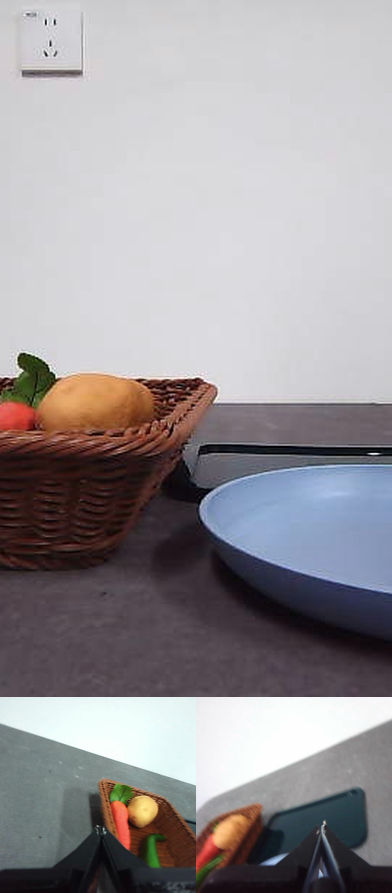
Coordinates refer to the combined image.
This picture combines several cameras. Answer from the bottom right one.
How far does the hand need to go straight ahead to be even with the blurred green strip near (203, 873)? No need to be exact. 20cm
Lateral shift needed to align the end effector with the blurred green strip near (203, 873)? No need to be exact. Left 25cm
